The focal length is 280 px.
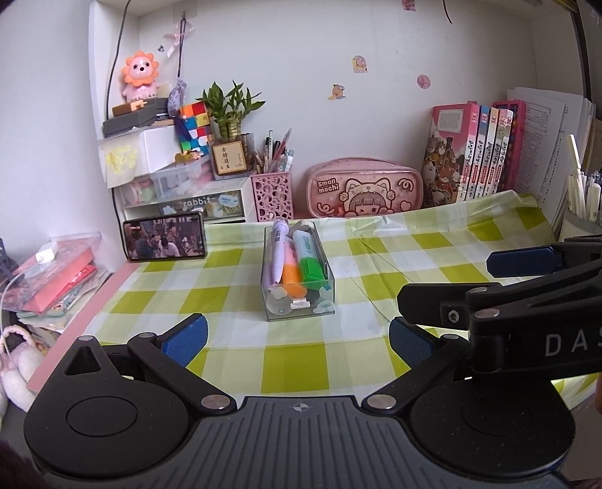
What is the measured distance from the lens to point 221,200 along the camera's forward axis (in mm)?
422

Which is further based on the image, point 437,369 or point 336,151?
point 336,151

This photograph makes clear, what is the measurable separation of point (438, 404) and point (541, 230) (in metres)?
0.48

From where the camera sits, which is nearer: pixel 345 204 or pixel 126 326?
pixel 126 326

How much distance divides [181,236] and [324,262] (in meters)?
0.26

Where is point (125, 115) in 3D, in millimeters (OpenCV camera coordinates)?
(-276, -220, 343)

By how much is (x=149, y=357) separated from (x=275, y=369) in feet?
0.55

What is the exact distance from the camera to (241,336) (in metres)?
0.27

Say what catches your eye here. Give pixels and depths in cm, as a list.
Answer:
- orange highlighter (292, 277): 28.0 cm
- green-checked tablecloth (294, 361): 23.4 cm
- green highlighter (310, 260): 30.2 cm
- pink pen holder (273, 196): 51.4 cm
- lilac pen (279, 248): 31.3 cm
- phone (164, 241): 42.8 cm

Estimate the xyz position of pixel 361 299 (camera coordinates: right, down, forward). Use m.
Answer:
(0.068, 0.050, 0.306)

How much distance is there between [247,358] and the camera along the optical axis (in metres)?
0.24

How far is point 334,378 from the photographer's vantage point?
214mm

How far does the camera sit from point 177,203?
1.385 feet

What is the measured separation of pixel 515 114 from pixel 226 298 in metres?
0.62

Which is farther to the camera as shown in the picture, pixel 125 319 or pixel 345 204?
pixel 345 204

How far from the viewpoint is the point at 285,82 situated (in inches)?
18.64

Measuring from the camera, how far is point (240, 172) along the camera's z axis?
1.605 ft

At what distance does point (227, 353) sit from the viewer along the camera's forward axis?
0.25 metres
